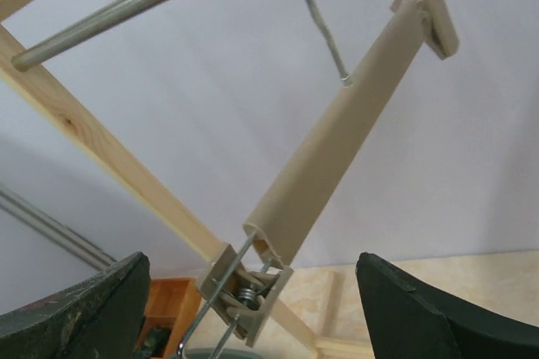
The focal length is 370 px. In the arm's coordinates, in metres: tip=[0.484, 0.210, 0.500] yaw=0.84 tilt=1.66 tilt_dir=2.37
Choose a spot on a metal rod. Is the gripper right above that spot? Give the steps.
Metal rod: at (76, 34)
Spot straight below the gripper: (256, 261)
Error right in the image ≈ -0.065 m
Error up in the image ≈ 0.115 m
Image right, in the arm's axes = (cos(yaw), sin(yaw)) = (cos(0.84), sin(0.84)) = (0.667, 0.745)
Image up, in the arm's axes = (-sin(yaw), cos(yaw)) = (-0.745, 0.667)
Move = error right × image right + error up × image up = -0.065 × (0.667, 0.745) + 0.115 × (-0.745, 0.667) = (-0.129, 0.028) m
New position = tip + move = (0.484, 0.210) + (-0.129, 0.028) = (0.355, 0.238) m
Length of the move = √((-0.129)² + 0.028²) = 0.132 m
Lined up (within 0.02 m)? 0.132 ≥ 0.02, so no
